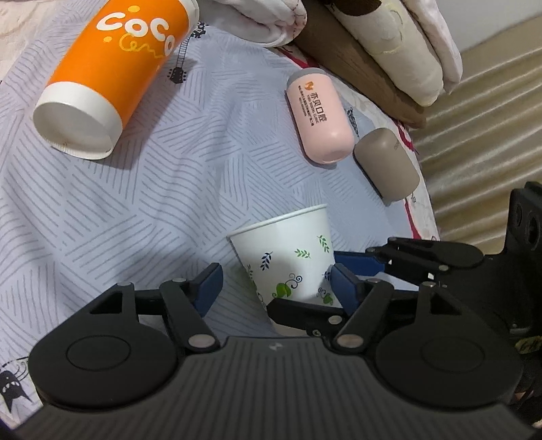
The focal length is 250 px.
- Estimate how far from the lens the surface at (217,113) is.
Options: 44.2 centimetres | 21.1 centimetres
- 21.1 centimetres
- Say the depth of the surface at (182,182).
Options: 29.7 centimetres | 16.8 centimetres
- 16.8 centimetres
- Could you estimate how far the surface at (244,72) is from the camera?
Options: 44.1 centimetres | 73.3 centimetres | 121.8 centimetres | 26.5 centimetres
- 26.5 centimetres
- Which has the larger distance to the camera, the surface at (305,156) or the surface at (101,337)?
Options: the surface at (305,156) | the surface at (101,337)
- the surface at (305,156)
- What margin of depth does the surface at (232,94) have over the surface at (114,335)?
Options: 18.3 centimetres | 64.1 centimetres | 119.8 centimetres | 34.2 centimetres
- 18.3 centimetres
